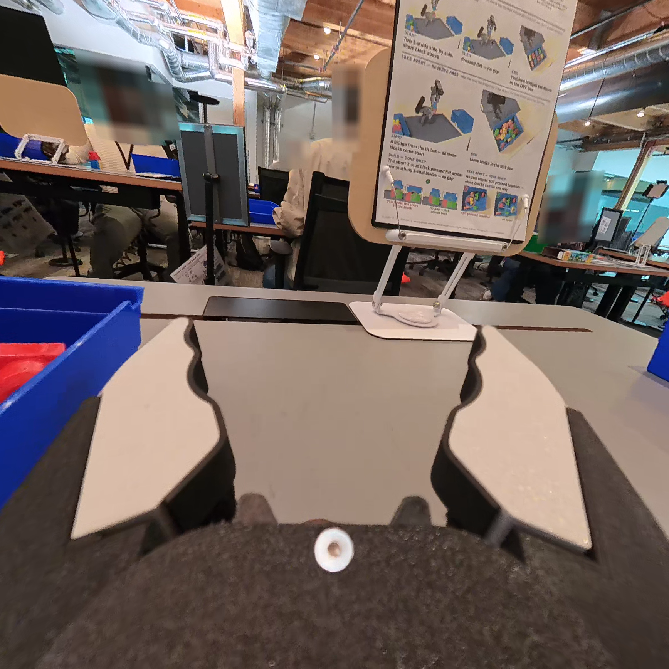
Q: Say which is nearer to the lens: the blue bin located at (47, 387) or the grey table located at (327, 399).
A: blue bin
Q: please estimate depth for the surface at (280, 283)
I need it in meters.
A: 1.399
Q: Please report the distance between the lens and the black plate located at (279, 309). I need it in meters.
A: 0.550
